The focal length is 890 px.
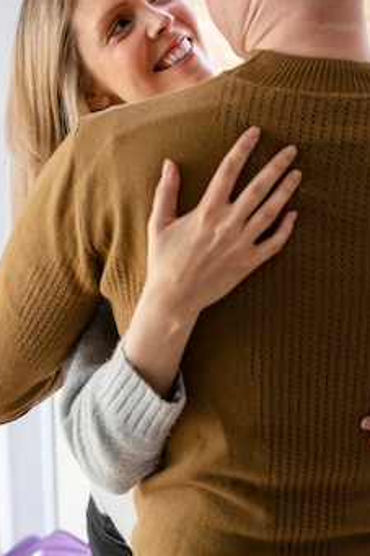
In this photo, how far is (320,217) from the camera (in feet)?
2.45

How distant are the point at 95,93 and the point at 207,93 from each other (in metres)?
0.50

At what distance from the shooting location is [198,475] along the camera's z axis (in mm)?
832

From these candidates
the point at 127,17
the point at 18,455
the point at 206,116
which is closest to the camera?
the point at 206,116

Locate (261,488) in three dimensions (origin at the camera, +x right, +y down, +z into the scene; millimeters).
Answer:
(69, 187, 817)

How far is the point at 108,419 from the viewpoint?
0.87 meters

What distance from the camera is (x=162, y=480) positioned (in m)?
0.88

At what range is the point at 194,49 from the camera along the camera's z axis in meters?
1.21

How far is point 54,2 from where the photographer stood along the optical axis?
1179mm

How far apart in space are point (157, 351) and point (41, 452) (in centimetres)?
115

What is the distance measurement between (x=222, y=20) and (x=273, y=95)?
0.14m

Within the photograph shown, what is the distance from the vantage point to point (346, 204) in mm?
746

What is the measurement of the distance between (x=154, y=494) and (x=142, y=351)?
17 centimetres

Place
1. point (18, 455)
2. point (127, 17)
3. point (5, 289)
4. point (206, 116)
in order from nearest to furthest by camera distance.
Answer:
point (206, 116), point (5, 289), point (127, 17), point (18, 455)

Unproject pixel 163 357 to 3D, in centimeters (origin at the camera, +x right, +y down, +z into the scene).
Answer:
(-2, 7, 80)

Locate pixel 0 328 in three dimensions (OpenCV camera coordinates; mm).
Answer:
(-184, 50, 891)

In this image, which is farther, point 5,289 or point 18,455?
point 18,455

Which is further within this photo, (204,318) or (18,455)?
(18,455)

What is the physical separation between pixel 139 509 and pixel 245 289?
0.94 ft

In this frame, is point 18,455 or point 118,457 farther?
point 18,455

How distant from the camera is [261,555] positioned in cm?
84

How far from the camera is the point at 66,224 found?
0.81 metres

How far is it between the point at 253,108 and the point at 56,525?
1.54 metres
